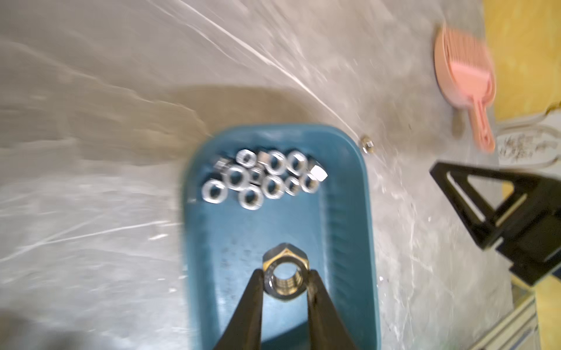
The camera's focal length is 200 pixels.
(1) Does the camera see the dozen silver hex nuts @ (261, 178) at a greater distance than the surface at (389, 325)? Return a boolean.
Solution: False
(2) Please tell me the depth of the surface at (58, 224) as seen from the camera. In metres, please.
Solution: 0.158
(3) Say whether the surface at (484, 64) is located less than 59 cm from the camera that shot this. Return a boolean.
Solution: True
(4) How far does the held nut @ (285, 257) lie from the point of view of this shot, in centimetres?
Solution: 9.5
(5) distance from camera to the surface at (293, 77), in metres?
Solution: 0.238
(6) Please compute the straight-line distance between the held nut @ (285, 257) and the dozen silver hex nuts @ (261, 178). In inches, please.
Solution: 4.8
